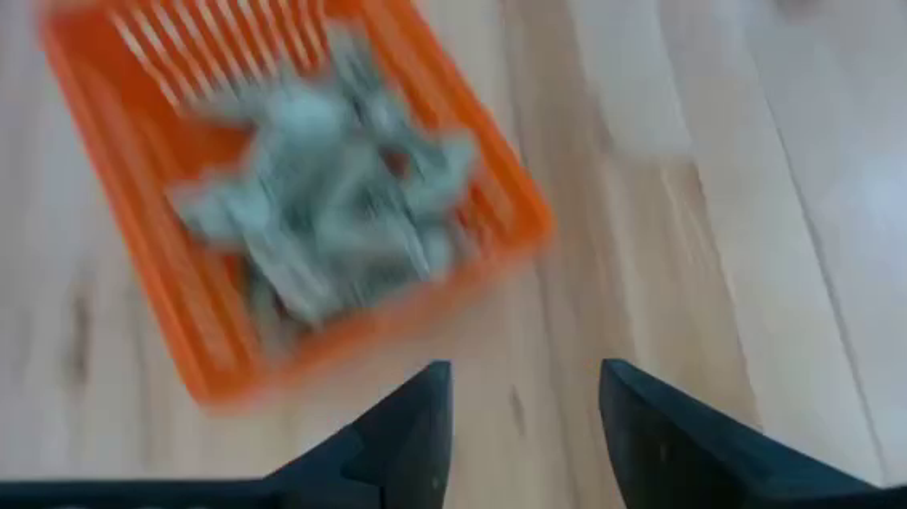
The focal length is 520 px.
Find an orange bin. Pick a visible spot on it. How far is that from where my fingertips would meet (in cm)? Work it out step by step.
Where the fingertips would meet: at (532, 384), depth ≈ 11.0 cm
Orange bin: at (140, 53), depth ≈ 19.1 cm
Ahead = object depth − fingertip depth = 19.1 − 11.0 = 8.1 cm
Right of the fingertips ≈ -13.8 cm
Down from the fingertips ≈ -10.8 cm
Distance = √(ahead² + right² + down²) = √(8.1² + (-13.8)² + (-10.8)²) = 19.3 cm
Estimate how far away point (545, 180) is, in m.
0.23
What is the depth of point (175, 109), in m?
0.21
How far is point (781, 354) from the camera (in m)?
0.21
